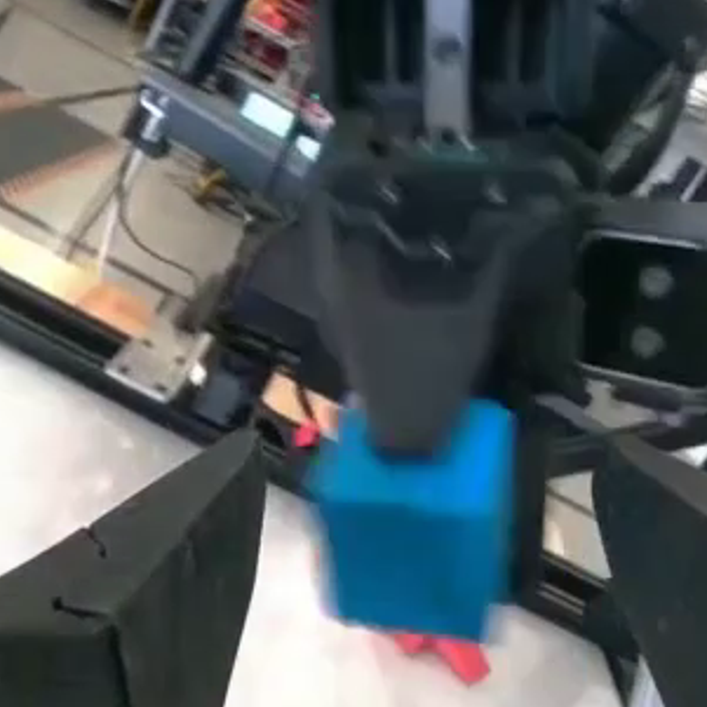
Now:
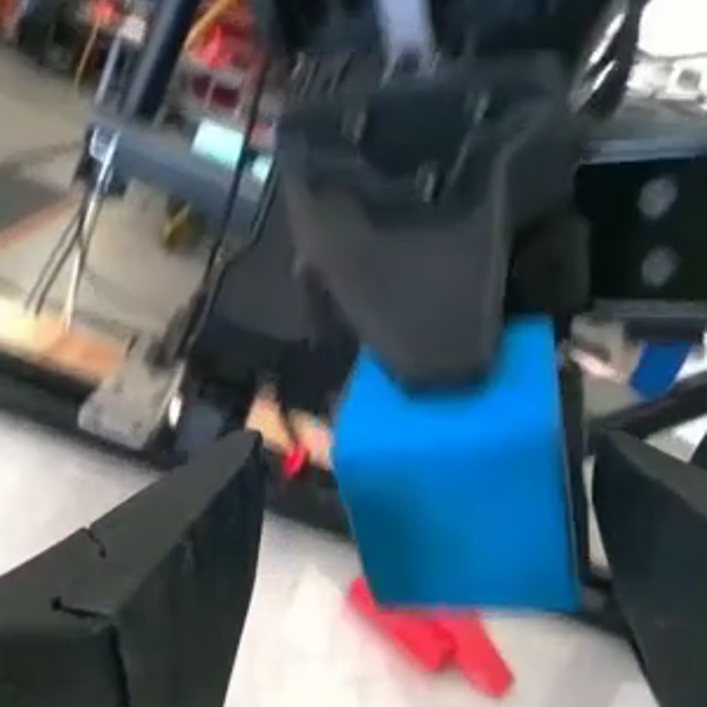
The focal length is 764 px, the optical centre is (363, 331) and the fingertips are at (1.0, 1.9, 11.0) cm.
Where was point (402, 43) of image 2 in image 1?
[441, 120]
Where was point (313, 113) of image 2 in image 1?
[352, 169]
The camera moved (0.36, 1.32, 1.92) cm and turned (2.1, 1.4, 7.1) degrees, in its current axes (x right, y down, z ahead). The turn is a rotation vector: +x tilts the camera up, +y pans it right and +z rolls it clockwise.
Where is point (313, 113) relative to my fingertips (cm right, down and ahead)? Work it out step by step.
Match in image 1: (352, 169)
Lens distortion: small
Without the rotation = (352, 169) rotated by (-2.1, -1.4, -7.1) degrees = (315, 202)
Disparity in y = 202 - 113 = 89 px
Pixels from centre = 202 - 331 = -129 px
Depth = (focal length × move down - pixels from centre × move ahead) / disparity = (764 × 1.32 - (-129) × 1.92) / 89 = (1008.48 - (-247.68)) / 89 = 1256.16 / 89 = 14.1 cm
Right of the camera = (x - centre x) × depth / focal length = (313 - 363) × 14.1 / 764 = -0.9 cm
Down from the camera = (y - centre y) × depth / focal length = (113 - 331) × 14.1 / 764 = -4.0 cm
Offset = (right, down, depth) - fingertips = (-0.9, -4.0, 14.1) - (1.0, 1.9, 11.0) = (-1.9, -5.9, 3.1) cm
Between the fingers? no
